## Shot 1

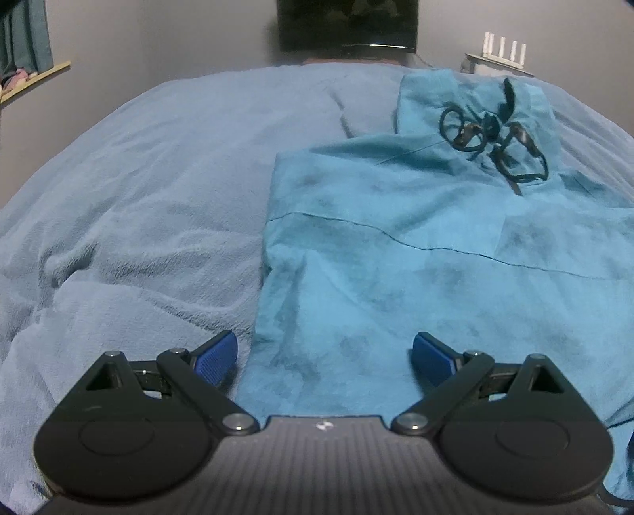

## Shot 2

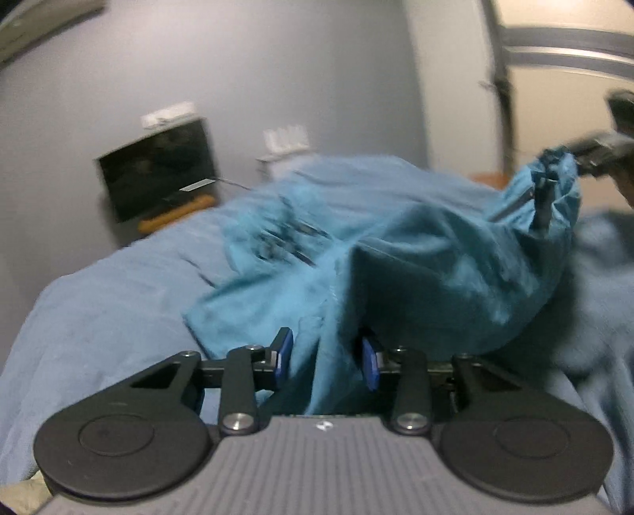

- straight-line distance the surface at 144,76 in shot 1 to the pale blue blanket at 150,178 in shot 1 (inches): 84.4
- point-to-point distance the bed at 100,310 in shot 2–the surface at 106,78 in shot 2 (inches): 70.7
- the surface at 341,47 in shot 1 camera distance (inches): 53.5
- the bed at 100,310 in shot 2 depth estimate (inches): 26.7
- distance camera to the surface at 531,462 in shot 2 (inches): 1.5
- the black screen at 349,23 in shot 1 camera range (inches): 47.7
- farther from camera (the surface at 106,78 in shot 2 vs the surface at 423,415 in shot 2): surface at 106,78 in shot 2
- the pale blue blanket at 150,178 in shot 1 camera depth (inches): 13.6
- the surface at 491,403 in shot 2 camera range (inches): 2.4
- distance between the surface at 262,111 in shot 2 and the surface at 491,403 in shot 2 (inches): 93.0
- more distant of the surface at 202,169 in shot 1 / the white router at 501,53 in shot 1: white router at 501,53 in shot 1
